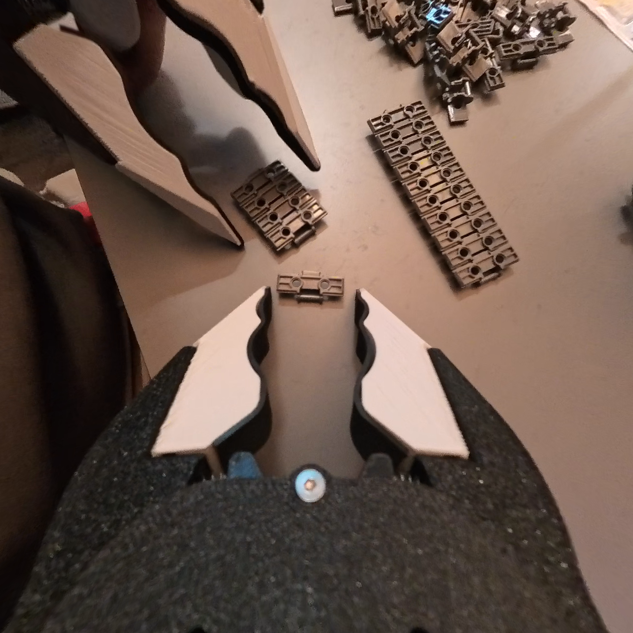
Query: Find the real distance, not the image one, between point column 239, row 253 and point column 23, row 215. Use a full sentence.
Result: Point column 239, row 253 and point column 23, row 215 sit about 14.5 cm from each other.
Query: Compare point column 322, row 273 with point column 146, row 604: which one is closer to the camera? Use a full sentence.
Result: Between point column 322, row 273 and point column 146, row 604, the lens is nearest to point column 146, row 604.
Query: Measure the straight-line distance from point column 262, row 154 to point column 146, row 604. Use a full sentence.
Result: A straight line from point column 262, row 154 to point column 146, row 604 would be 19.9 cm long.
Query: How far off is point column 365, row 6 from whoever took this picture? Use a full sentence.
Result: From where the picture was taken, point column 365, row 6 is about 18.5 cm away.
